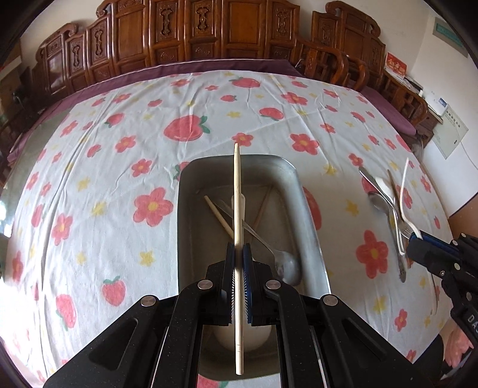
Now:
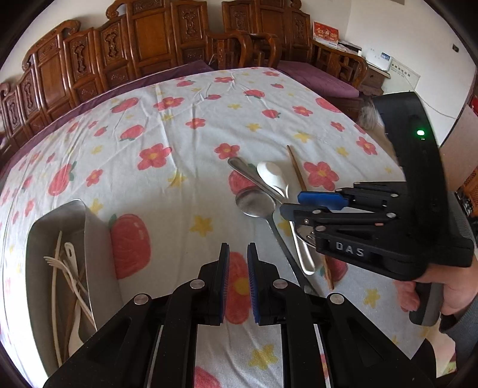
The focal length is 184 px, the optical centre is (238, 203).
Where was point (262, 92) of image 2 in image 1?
[362, 117]
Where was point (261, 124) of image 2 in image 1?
[370, 146]
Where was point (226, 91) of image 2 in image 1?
[338, 107]
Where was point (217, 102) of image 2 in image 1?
[336, 115]
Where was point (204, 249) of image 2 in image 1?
[355, 225]
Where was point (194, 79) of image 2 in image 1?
[305, 83]
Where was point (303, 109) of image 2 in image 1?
[390, 142]
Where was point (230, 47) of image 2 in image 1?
[324, 60]
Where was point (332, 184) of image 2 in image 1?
[410, 204]
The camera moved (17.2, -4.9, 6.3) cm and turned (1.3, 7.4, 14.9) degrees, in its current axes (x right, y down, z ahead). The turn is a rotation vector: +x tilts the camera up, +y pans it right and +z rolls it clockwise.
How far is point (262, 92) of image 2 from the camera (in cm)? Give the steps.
Same point in image 1: (362, 117)
Lens distortion: too large to triangulate
Depth by eye ≈ 37.6 cm
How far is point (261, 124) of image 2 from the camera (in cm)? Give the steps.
Same point in image 1: (370, 146)
Lens distortion: too large to triangulate
Depth by eye ≈ 29.6 cm
